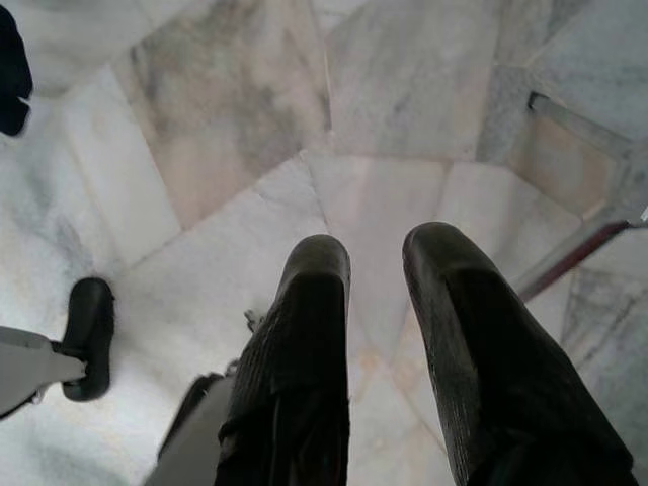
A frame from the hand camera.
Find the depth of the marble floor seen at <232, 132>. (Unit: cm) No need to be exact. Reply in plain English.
Judging by eye, the marble floor seen at <232, 132> is 67 centimetres from the camera.
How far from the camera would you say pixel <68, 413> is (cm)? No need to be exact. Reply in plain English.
The range from the camera to pixel <68, 413> is 66 centimetres.
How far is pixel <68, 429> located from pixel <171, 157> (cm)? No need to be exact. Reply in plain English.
The distance from pixel <68, 429> to pixel <171, 157> is 47 centimetres.
